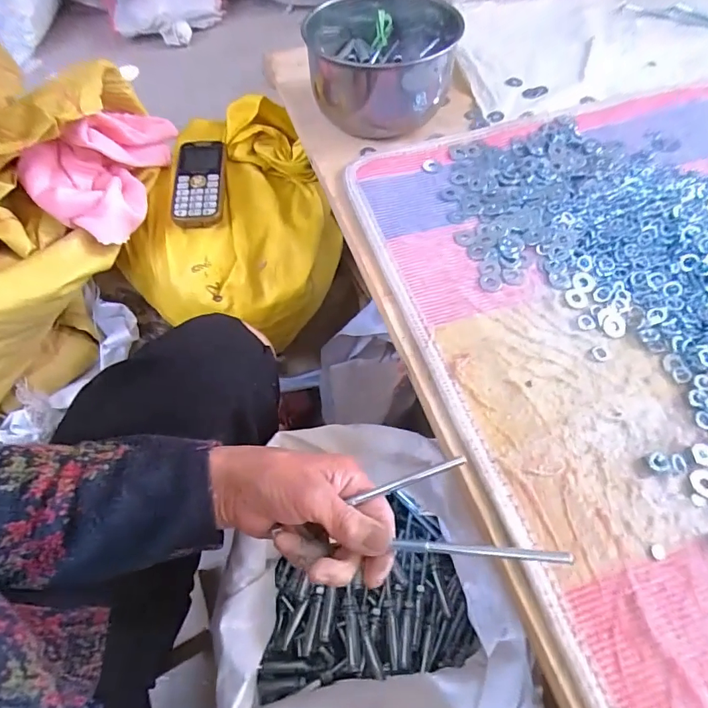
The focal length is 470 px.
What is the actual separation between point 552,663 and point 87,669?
0.330 meters

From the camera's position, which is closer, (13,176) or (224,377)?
(224,377)

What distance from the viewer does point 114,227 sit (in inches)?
19.15

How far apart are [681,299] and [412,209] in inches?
9.51

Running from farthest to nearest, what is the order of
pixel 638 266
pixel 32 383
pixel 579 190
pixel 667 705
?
pixel 32 383 → pixel 579 190 → pixel 638 266 → pixel 667 705

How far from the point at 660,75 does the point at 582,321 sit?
0.466 m

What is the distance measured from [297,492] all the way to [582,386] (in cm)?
22.5

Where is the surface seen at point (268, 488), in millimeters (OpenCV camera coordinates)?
(-56, 87, 302)

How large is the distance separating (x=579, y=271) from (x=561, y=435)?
0.525ft

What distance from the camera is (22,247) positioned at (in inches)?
18.76

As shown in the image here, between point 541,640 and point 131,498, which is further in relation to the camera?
point 131,498

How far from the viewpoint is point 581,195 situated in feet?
1.490

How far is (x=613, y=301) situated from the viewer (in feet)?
1.308

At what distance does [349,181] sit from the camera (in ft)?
1.567

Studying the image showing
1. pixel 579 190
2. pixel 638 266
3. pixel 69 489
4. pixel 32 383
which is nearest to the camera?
pixel 69 489

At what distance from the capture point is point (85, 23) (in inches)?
54.24

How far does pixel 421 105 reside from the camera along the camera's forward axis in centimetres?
51.7

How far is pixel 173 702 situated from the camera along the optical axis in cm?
67.4

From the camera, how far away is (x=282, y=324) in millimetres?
567

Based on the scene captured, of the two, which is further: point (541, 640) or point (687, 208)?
point (687, 208)

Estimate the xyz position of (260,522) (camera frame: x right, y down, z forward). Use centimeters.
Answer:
(-6.5, 11.5, 32.0)

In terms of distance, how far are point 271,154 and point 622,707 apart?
1.921 ft

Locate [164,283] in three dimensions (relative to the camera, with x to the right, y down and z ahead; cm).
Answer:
(-22.1, -8.3, 53.3)
